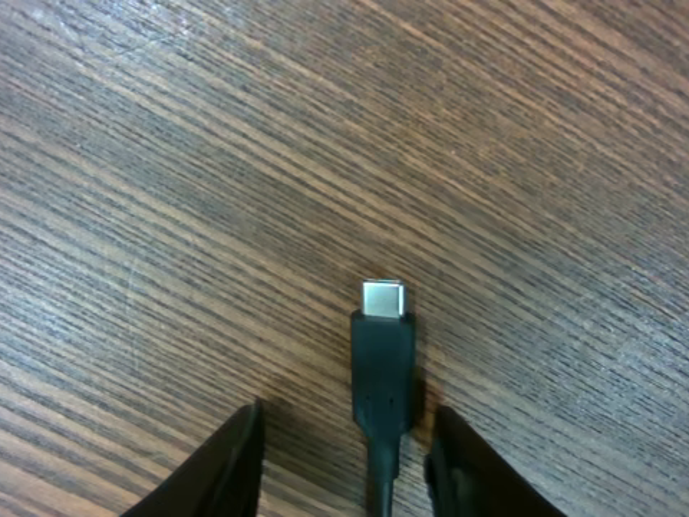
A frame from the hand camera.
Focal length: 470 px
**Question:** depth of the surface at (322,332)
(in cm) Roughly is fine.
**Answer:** 9 centimeters or so.

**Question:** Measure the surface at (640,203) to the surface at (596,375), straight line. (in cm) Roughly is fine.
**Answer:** It's about 4 centimeters.

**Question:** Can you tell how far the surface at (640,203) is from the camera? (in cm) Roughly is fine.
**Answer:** That's 9 centimeters.

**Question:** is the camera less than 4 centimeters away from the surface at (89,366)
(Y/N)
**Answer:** N

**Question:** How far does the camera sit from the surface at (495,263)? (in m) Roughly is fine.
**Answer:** Roughly 0.09 meters.

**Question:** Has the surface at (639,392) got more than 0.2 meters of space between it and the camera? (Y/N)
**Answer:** N

